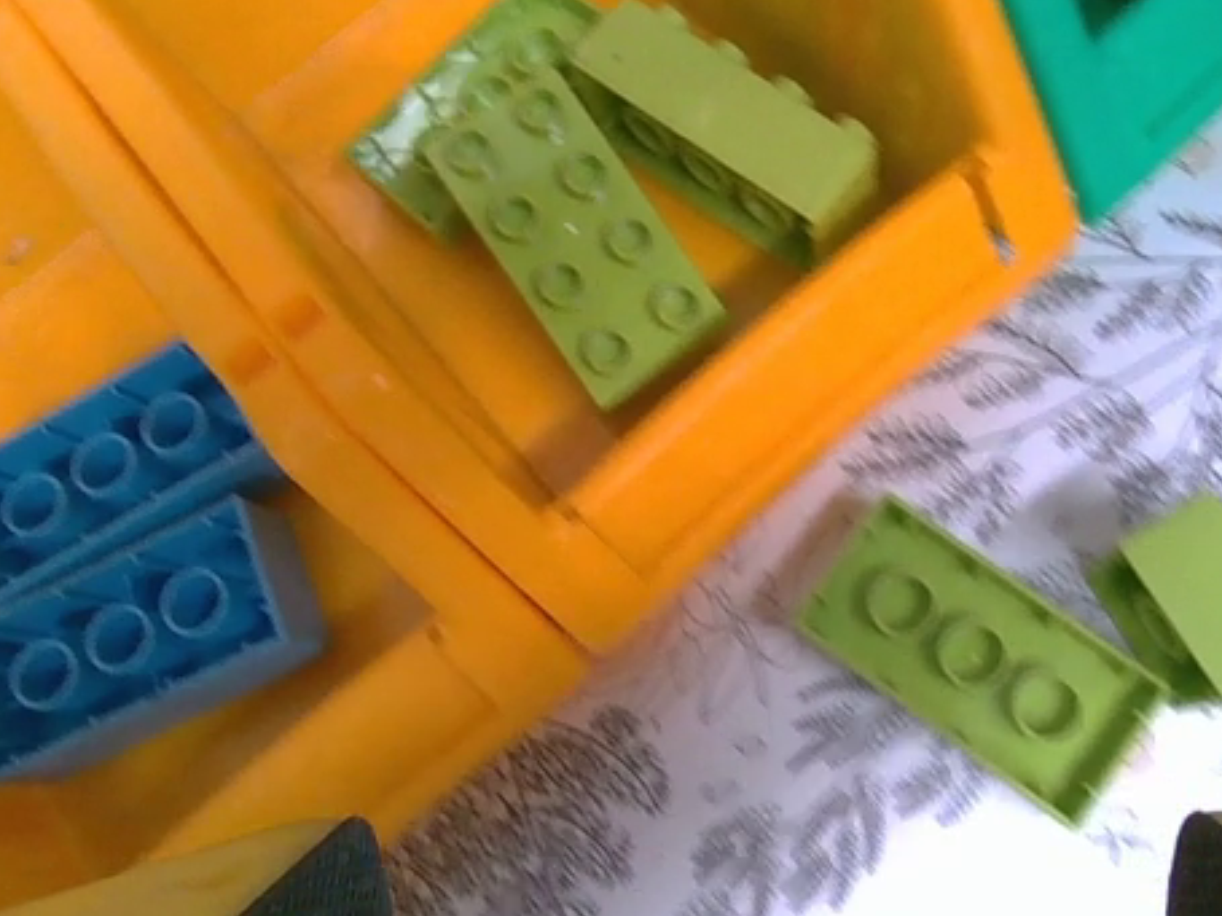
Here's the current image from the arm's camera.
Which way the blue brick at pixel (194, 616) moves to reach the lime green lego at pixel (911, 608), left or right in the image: right.
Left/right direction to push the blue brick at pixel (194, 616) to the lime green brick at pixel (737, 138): right.
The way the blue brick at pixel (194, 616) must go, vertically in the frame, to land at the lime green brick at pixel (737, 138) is up.
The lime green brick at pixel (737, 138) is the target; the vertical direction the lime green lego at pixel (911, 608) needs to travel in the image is up.
